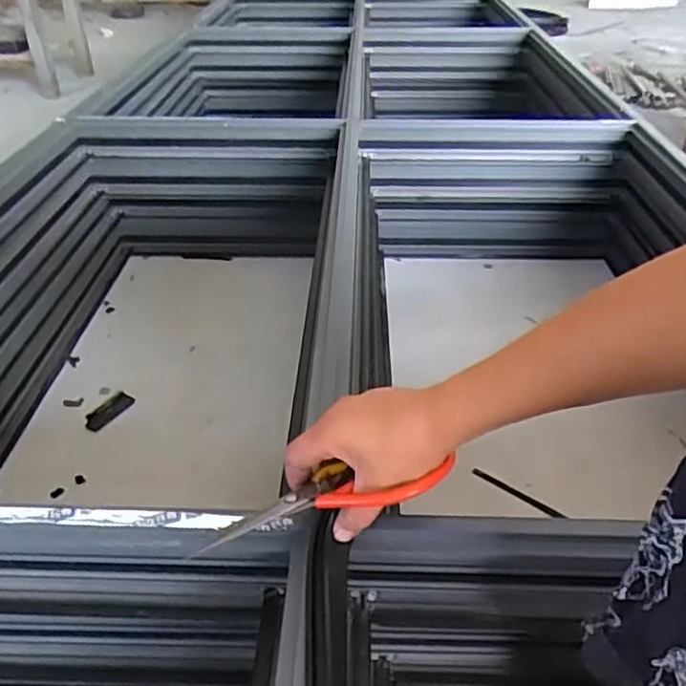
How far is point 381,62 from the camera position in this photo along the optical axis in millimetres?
2209

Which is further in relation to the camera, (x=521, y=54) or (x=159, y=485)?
(x=521, y=54)

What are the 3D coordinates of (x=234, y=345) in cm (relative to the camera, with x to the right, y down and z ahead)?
(-19.7, 0.4, 115.9)

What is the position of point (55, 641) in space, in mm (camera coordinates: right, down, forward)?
(-239, 248, 531)

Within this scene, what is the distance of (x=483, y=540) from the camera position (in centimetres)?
47.6

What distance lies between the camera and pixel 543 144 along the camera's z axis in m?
1.315

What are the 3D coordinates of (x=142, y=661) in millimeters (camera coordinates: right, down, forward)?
(-169, 269, 539)

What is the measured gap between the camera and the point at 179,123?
1.289 m

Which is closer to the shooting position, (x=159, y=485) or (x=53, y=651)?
(x=53, y=651)

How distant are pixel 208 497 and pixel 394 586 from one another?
47.7 centimetres

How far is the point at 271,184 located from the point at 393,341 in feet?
1.437

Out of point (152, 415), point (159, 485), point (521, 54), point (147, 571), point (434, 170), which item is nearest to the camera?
point (147, 571)

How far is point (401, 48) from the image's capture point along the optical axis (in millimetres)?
2166

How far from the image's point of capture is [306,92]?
228.8 cm

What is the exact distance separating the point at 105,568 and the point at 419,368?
31.93 inches

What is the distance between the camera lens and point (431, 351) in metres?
1.251

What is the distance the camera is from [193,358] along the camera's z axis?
3.858ft

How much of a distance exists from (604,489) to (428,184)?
74.2cm

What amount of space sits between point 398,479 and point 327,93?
2133mm

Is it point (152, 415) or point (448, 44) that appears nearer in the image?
point (152, 415)

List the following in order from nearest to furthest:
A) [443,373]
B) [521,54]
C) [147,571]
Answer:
[147,571]
[443,373]
[521,54]

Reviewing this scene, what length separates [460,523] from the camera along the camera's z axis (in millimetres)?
487

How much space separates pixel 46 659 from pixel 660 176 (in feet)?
4.346
